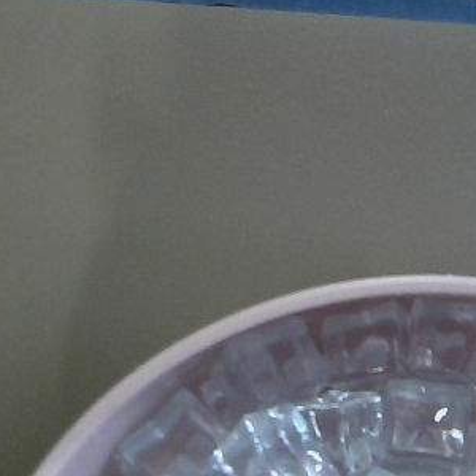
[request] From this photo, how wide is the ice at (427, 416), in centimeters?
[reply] It measures about 2.2 cm.
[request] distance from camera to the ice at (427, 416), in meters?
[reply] Approximately 0.195 m.
